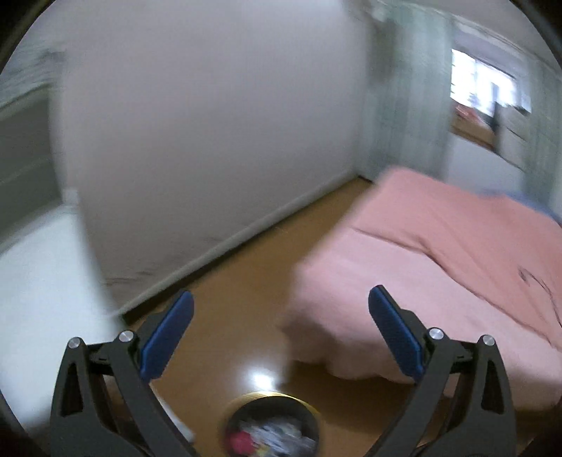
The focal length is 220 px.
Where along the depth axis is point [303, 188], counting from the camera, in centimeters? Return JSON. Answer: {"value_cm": 148.4}
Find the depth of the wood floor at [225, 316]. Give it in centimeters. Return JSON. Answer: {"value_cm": 84.5}
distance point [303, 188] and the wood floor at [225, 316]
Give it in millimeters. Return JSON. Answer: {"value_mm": 992}
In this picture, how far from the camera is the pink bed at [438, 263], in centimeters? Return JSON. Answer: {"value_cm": 56.1}
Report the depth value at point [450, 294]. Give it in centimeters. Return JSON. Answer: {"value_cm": 44.2}
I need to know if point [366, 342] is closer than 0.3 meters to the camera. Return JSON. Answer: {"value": false}
